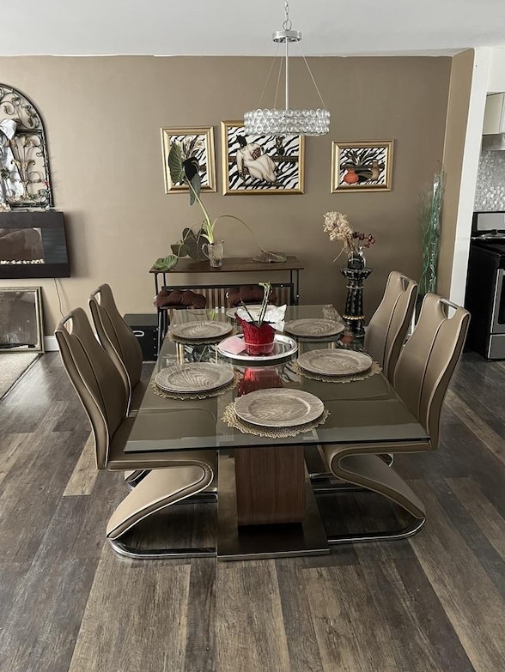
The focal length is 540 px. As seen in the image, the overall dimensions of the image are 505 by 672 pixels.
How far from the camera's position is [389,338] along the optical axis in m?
2.88

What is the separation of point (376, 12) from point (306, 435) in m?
2.55

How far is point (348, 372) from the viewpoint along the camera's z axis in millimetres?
2236

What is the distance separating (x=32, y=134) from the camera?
14.1 feet

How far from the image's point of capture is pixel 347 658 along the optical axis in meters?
1.78

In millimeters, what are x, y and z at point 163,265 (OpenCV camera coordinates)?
(-691, -549, 4196)

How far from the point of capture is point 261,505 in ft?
7.74

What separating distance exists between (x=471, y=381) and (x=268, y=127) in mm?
2488

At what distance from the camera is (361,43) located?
12.6 feet

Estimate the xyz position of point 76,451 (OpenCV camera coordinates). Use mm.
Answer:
(-1003, 662, 3103)

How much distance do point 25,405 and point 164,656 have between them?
2.36 meters

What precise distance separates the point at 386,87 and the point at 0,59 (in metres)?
3.04

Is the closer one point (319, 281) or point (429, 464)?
point (429, 464)

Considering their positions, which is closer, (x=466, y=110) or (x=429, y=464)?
(x=429, y=464)

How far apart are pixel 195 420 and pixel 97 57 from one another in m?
3.50

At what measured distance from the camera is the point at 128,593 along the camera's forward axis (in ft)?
6.80

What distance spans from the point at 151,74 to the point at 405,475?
11.6 ft

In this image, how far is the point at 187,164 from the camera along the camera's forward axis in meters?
4.24

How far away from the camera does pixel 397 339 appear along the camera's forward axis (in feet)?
9.22

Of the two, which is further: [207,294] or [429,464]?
[207,294]

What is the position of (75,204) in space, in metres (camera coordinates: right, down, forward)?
(-1.48, -1.09, 4.49)
